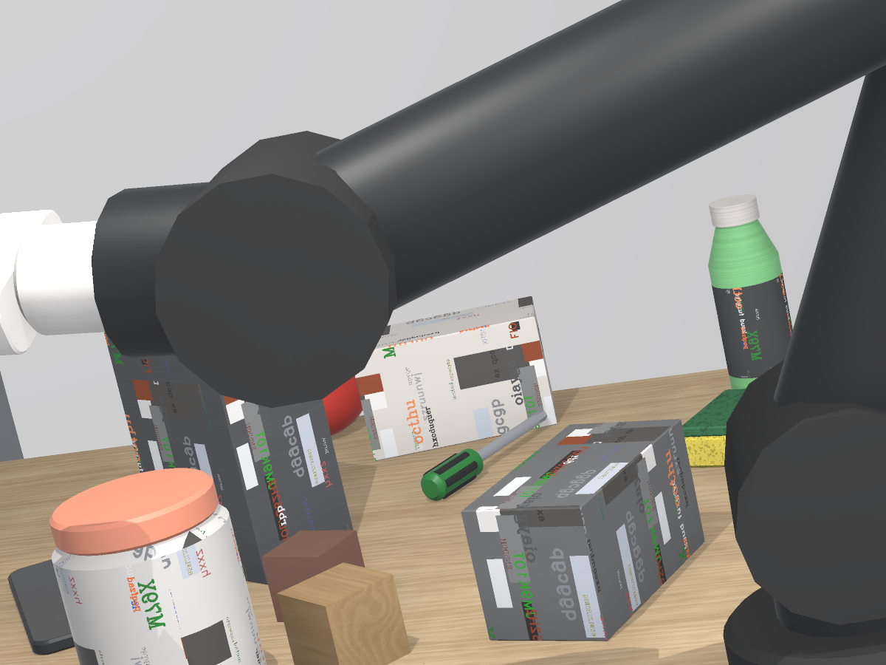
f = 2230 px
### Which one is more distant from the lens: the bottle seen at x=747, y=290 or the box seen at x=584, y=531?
bottle

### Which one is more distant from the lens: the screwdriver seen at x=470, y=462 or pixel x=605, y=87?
screwdriver seen at x=470, y=462

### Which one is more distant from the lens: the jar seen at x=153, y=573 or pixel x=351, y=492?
pixel x=351, y=492

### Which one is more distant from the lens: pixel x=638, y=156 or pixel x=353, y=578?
pixel x=353, y=578

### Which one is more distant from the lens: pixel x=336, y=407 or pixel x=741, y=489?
pixel x=336, y=407

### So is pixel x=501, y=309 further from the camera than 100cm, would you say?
Yep.

